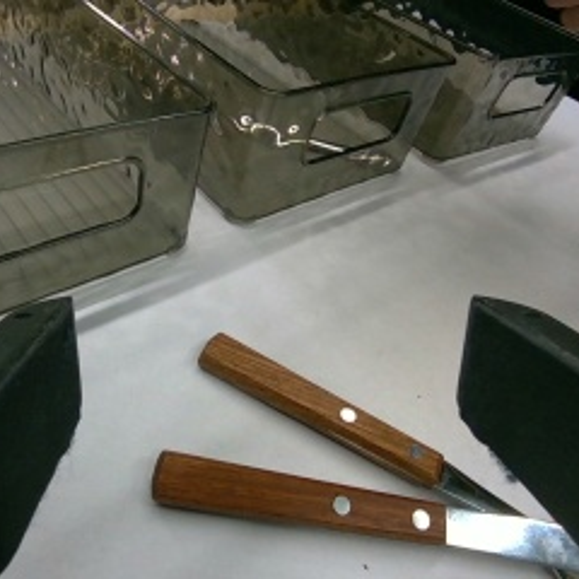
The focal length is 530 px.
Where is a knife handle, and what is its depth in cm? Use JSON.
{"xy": [227, 360], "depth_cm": 20.7}
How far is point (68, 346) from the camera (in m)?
0.093
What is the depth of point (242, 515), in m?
0.169
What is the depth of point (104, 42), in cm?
25.9
